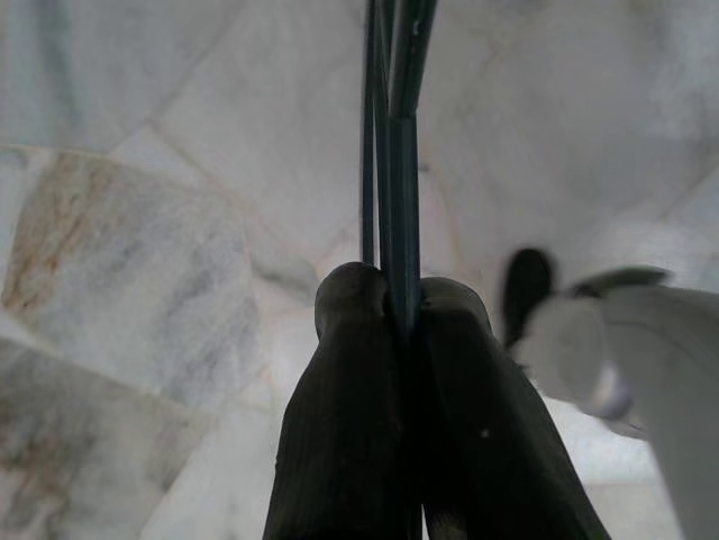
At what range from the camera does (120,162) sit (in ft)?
2.20

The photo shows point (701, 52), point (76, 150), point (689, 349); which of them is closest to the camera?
point (689, 349)

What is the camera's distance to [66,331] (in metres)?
0.70

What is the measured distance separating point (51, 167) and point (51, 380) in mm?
331

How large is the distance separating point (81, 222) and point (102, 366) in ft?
0.73

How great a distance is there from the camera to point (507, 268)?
0.63 m

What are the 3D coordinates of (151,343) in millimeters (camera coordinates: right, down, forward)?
(-322, 112, 688)

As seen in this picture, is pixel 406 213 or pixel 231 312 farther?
pixel 231 312

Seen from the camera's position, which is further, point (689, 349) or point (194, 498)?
point (194, 498)

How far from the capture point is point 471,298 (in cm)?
8.0

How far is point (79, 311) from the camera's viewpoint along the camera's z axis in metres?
0.70

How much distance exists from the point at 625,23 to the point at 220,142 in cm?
56.6

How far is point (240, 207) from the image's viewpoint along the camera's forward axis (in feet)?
2.15

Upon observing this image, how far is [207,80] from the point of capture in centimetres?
64.6

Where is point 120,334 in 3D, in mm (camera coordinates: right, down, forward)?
(-371, 99, 692)

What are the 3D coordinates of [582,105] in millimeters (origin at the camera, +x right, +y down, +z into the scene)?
(291, -219, 601)

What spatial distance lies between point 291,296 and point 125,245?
0.27 metres

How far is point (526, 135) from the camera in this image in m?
0.61

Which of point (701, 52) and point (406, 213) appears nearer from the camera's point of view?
point (406, 213)

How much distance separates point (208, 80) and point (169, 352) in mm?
404

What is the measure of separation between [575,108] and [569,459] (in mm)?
644

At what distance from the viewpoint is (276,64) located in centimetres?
63.4

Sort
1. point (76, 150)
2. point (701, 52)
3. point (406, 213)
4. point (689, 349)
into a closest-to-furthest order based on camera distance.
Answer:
1. point (406, 213)
2. point (689, 349)
3. point (701, 52)
4. point (76, 150)
